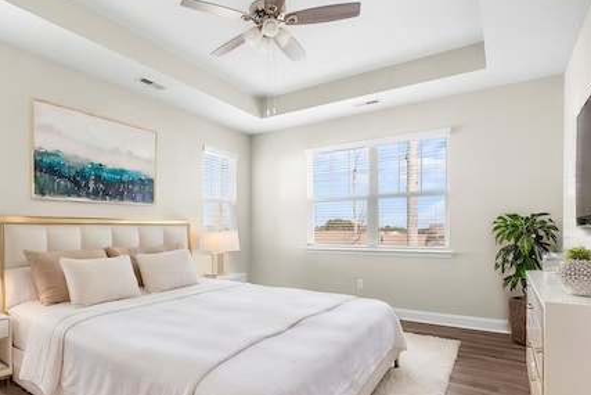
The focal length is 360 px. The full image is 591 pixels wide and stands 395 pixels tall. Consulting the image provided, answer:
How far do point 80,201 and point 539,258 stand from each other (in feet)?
15.3

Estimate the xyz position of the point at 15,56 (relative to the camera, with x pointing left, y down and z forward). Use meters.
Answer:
(2.43, -1.22, 2.93)

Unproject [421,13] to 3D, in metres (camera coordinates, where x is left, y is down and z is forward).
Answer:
(-1.02, -1.53, 3.45)

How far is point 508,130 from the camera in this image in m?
4.43

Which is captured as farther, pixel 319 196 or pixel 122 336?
pixel 319 196

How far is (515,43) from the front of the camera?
139 inches

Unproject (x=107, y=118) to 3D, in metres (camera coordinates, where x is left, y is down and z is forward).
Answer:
(2.00, -0.83, 3.65)

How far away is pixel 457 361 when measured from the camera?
3279mm

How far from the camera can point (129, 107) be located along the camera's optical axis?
3.94 meters

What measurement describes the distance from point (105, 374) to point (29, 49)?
2.93m

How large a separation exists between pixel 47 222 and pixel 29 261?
47cm

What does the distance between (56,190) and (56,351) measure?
182 cm

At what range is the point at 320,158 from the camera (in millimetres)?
5494

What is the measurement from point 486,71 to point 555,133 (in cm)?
99

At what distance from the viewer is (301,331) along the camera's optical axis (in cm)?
205

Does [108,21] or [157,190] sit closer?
[108,21]

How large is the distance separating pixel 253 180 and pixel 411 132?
243 cm

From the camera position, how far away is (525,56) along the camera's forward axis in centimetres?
377

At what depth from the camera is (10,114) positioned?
284cm

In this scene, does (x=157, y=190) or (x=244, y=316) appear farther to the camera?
(x=157, y=190)

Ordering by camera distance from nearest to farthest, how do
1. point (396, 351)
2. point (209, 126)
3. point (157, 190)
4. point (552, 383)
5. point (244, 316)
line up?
point (552, 383)
point (244, 316)
point (396, 351)
point (157, 190)
point (209, 126)

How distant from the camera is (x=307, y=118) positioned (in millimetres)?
5274

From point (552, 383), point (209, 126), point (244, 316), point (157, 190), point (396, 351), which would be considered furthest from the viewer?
point (209, 126)
